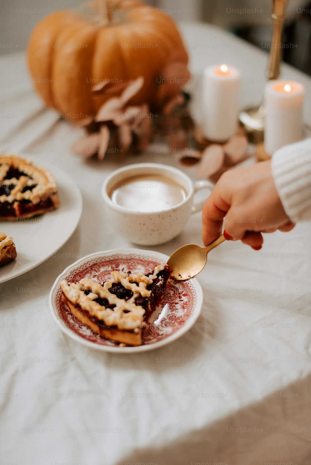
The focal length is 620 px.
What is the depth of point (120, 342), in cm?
59.4
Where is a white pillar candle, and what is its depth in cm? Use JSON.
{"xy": [220, 102], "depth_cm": 90.9}
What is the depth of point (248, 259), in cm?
72.8
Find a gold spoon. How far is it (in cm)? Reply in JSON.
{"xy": [190, 259], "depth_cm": 67.0}
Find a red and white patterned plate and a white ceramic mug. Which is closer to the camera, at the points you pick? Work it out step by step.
Red and white patterned plate: pixel (158, 322), depth ≈ 61.9 cm
White ceramic mug: pixel (151, 220), depth ≈ 69.7 cm
Depths: 61.9 < 69.7
Answer: red and white patterned plate
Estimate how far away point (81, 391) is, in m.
0.578
